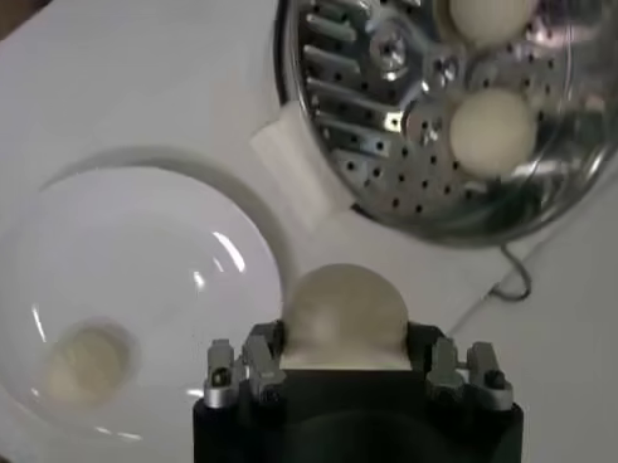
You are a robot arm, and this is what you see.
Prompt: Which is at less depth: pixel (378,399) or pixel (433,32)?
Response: Pixel (378,399)

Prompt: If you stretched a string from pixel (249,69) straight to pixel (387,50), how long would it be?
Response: 17.8 centimeters

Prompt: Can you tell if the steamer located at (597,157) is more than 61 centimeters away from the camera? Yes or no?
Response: No

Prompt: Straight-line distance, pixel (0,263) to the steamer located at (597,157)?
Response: 57.3 centimeters

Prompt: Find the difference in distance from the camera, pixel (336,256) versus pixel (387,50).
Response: 17.9 centimeters

